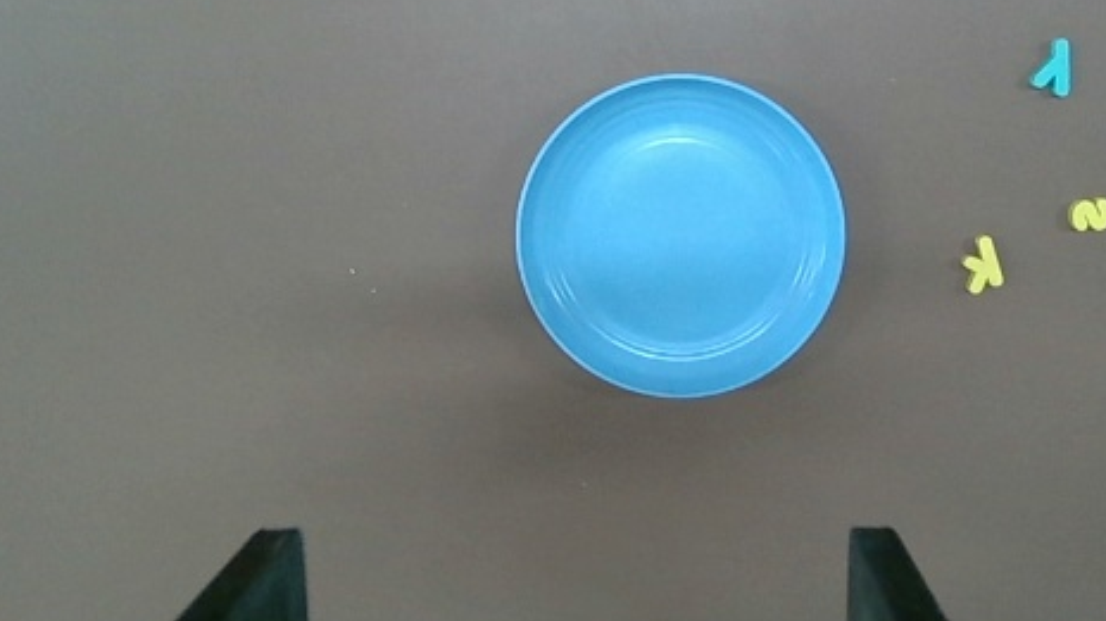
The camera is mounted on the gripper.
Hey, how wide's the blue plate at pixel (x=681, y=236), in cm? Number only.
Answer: 19.5
